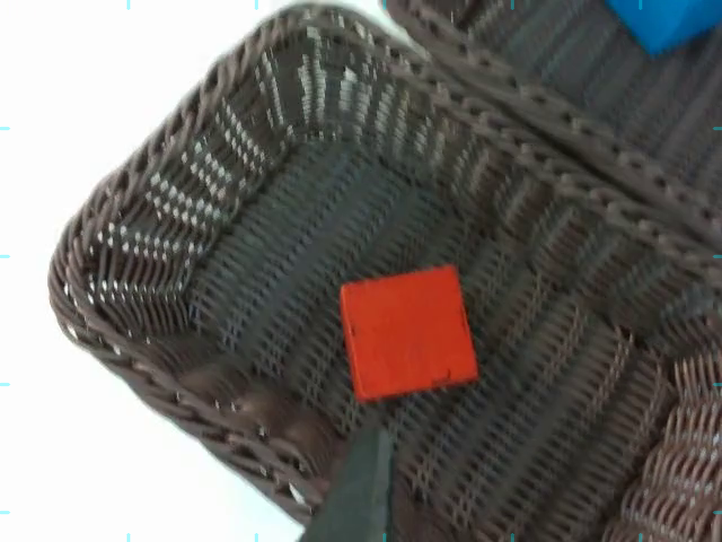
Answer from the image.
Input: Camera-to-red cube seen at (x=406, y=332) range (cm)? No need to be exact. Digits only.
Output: 28
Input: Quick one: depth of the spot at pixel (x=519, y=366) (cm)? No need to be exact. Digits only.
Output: 33
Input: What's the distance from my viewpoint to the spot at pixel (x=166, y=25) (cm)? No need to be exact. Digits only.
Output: 39
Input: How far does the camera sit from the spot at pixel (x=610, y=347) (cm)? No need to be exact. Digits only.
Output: 33
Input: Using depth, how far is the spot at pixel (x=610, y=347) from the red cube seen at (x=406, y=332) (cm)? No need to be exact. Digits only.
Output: 11
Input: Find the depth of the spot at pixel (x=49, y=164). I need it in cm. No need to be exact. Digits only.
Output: 36
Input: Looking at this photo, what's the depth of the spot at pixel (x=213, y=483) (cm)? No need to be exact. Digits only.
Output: 33
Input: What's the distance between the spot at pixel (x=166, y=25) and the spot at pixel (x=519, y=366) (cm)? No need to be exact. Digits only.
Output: 27
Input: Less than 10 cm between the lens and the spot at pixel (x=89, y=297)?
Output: Nope.
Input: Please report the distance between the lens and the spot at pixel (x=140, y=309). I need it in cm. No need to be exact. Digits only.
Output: 31
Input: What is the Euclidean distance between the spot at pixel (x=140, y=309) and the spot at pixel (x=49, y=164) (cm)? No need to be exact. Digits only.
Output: 11
